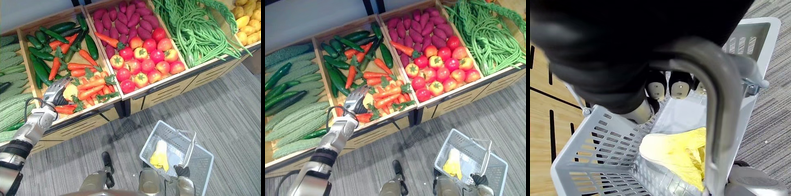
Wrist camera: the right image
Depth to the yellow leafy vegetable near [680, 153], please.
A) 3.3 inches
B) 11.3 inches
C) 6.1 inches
B)
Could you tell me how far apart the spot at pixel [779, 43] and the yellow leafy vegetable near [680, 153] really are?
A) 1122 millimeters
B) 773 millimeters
B)
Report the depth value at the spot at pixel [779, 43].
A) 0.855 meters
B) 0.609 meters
B)
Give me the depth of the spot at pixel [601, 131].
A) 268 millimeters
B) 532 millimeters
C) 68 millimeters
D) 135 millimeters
A)
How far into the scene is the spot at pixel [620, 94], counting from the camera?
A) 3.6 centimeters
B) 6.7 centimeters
B)
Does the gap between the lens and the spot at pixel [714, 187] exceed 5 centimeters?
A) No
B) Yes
B)
